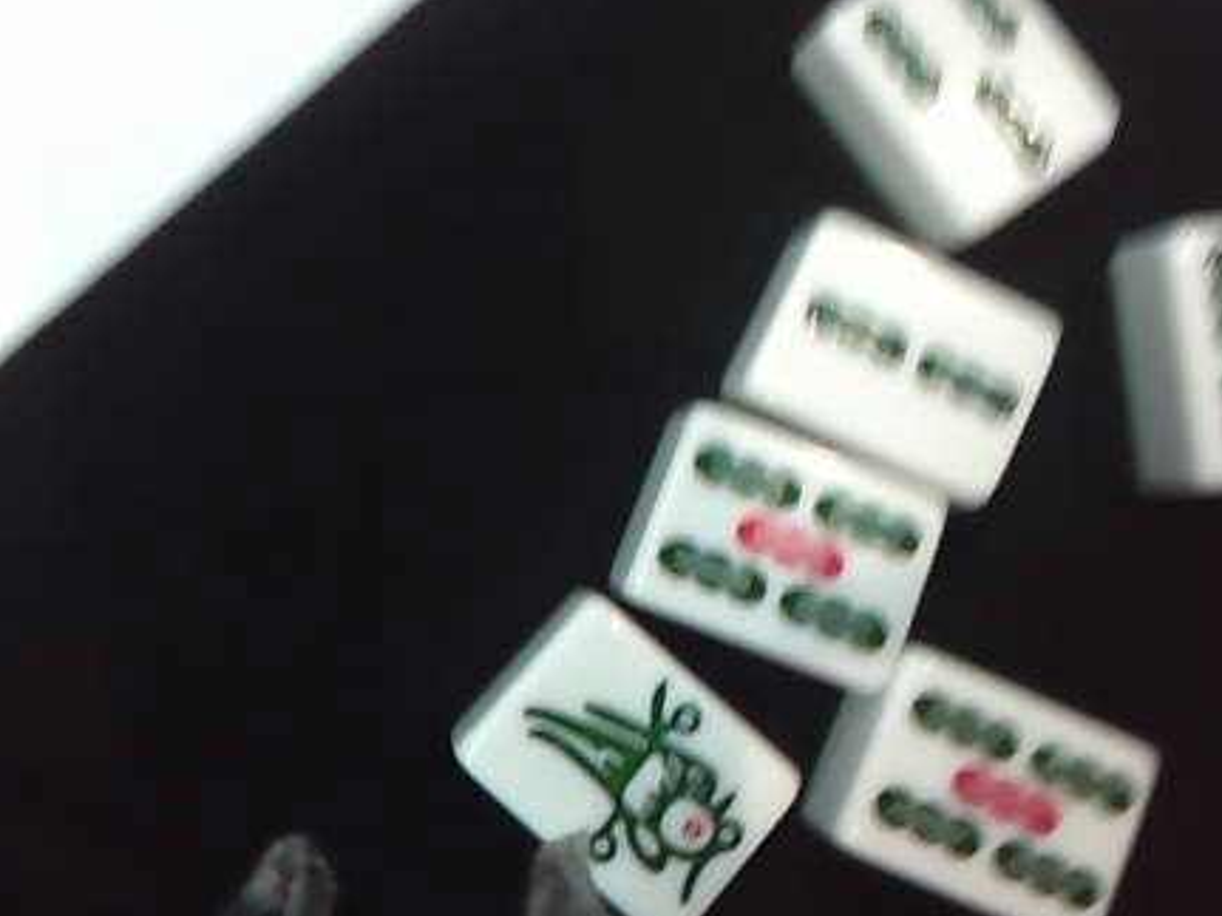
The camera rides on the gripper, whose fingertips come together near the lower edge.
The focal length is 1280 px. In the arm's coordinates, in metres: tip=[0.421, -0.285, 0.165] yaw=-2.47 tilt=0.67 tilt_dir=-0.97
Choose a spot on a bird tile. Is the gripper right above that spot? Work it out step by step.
Bird tile: at (628, 767)
Going straight down, the gripper lands at: (445, 742)
Gap right in the image ≈ 0.029 m
Gap up in the image ≈ -0.001 m
Image right, in the arm's axes = (cos(yaw), sin(yaw)) = (cos(-2.47), sin(-2.47)) = (-0.783, -0.622)
Image up, in the arm's axes = (-sin(yaw), cos(yaw)) = (0.622, -0.783)
Move = gap right × image right + gap up × image up = 0.029 × (-0.783, -0.622) + (-0.001) × (0.622, -0.783) = (-0.023, -0.017) m
Target = tip + move = (0.421, -0.285) + (-0.023, -0.017) = (0.398, -0.302) m
Length of the move = √((-0.023)² + (-0.017)²) = 0.029 m
Lined up (within 0.02 m)? 0.029 ≥ 0.02, so no
